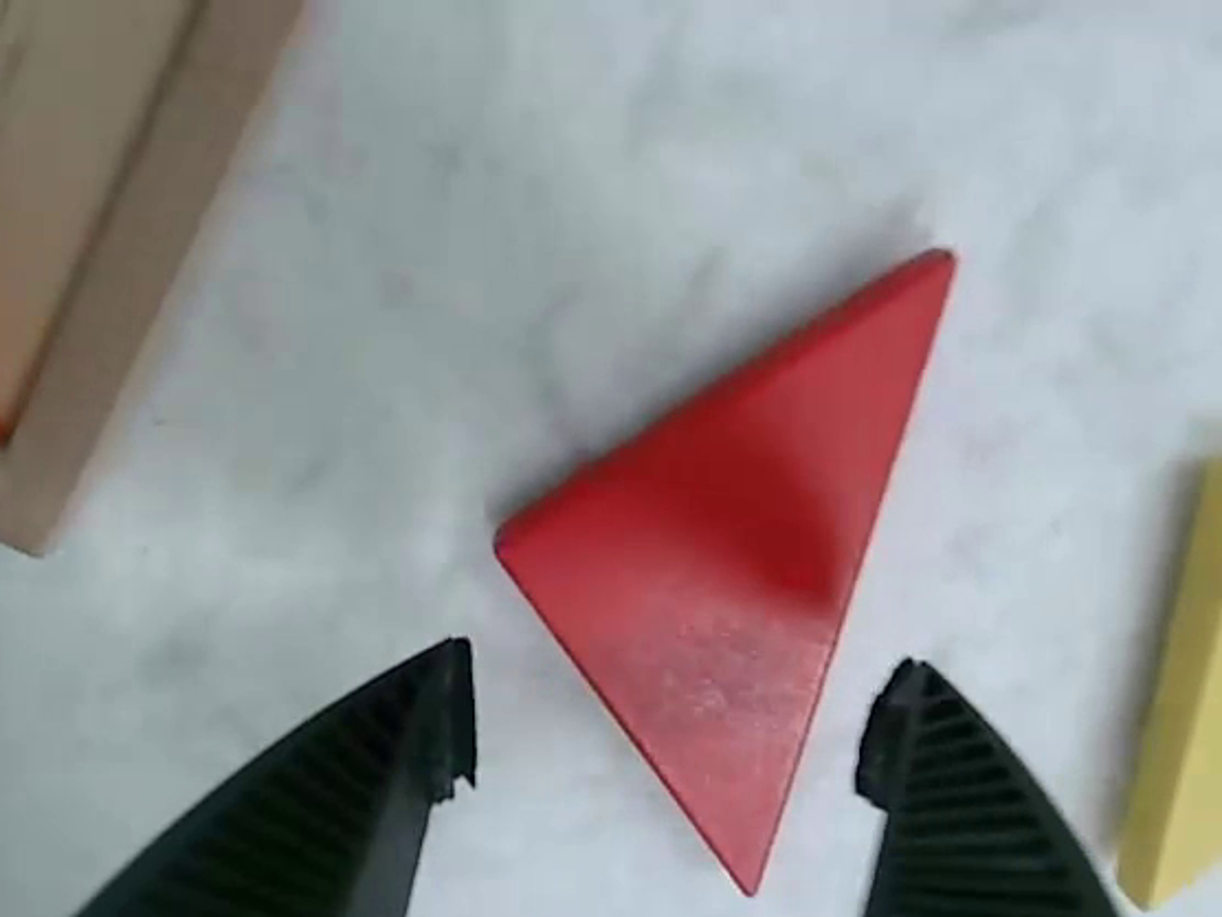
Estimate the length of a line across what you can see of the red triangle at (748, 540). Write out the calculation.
Actual size ≈ 4.6 cm
Edges: (564, 481), (859, 577)
Size in pixels = √((859 - 564)² + (577 - 481)²) = 310 px
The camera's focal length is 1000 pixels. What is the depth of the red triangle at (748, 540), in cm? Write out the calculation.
Distance = focal length × actual size / size in pixels = 1000 × 4.6 / 310 = 14.8 cm
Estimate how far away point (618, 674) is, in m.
0.153
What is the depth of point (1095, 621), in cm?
15.4
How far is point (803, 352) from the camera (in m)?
0.138
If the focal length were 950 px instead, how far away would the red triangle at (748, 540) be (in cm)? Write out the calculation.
Distance = focal length × actual size / size in pixels = 950 × 4.6 / 310 = 14.1 cm
